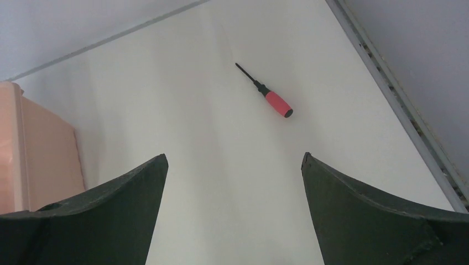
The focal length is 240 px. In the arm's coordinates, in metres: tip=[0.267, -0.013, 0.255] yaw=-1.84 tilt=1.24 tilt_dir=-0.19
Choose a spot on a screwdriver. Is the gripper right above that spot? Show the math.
Screwdriver: at (266, 91)
Where the gripper would land: (269, 193)
Offset right in the image ≈ 0.003 m
Offset up in the image ≈ 0.176 m
Image right, in the arm's axes = (cos(yaw), sin(yaw)) = (cos(-1.84), sin(-1.84)) = (-0.266, -0.964)
Image up, in the arm's axes = (-sin(yaw), cos(yaw)) = (0.964, -0.266)
Move = offset right * image right + offset up * image up = 0.003 * (-0.266, -0.964) + 0.176 * (0.964, -0.266) = (0.169, -0.050) m
Target = tip + move = (0.267, -0.013) + (0.169, -0.050) = (0.436, -0.063) m
Length of the move = sqrt(0.169^2 + (-0.050)^2) = 0.176 m
Lined up (within 0.02 m)? 0.176 >= 0.02, so no
